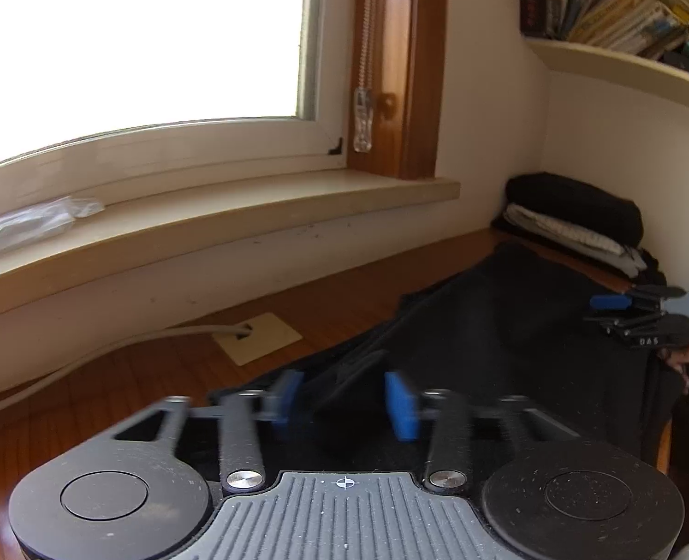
The camera depth at the reddish wooden tabletop near 153,375 is twenty-five centimetres.
Point 196,280 sits thirty-one centimetres from the camera.
The estimated depth of point 439,232 from the camera is fifty-nine centimetres.
